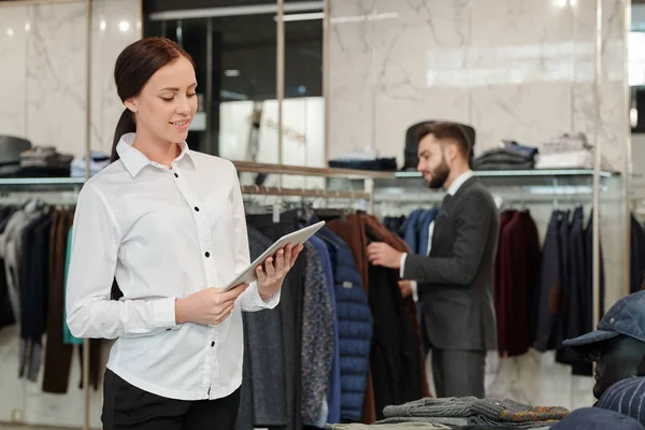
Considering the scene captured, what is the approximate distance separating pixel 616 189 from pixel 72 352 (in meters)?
3.43

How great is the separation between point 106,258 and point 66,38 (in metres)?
3.52

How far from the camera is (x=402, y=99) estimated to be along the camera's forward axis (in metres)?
6.87

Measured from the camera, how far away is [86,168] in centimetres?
537

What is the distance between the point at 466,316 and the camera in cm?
439

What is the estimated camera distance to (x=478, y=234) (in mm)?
4379

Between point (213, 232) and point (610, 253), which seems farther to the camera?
point (610, 253)

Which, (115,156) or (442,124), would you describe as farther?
(442,124)

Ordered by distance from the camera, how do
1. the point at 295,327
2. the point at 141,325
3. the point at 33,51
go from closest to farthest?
the point at 141,325 < the point at 295,327 < the point at 33,51

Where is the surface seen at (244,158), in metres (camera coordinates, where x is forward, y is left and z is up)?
(6.77, 0.53, 0.39)

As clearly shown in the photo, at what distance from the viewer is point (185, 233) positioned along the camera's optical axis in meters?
2.45

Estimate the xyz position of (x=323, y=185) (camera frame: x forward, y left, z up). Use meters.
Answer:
(6.93, 0.00, 0.21)

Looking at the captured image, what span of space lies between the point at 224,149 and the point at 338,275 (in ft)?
9.13

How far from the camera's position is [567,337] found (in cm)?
599

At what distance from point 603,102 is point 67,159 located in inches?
132

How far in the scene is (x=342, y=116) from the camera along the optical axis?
23.0 ft

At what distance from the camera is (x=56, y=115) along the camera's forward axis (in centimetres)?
554

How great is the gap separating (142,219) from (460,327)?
2266 millimetres

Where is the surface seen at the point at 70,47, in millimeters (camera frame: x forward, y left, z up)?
(5625, 1435, 951)

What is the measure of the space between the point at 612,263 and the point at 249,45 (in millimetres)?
2842

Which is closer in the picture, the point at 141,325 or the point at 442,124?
the point at 141,325

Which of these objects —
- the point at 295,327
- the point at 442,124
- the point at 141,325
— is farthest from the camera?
the point at 442,124

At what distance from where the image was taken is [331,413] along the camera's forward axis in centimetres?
405
